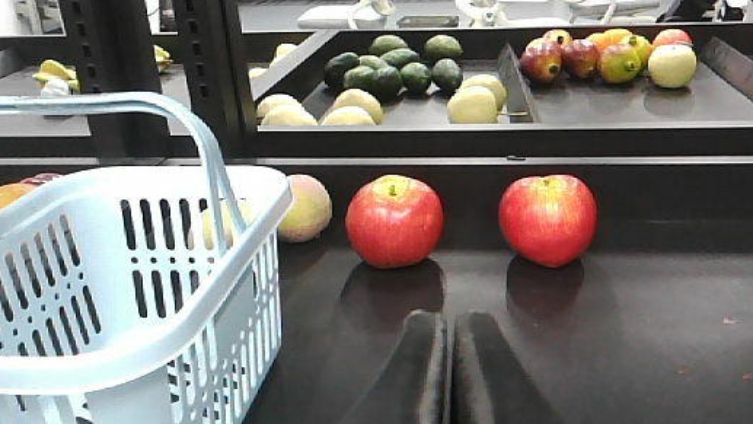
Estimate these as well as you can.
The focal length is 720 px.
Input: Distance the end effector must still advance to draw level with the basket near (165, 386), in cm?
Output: Close to 21.9 centimetres.
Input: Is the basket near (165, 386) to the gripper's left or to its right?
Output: The answer is left.
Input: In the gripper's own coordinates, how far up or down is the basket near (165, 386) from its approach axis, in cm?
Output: You'd move 16.4 centimetres down.
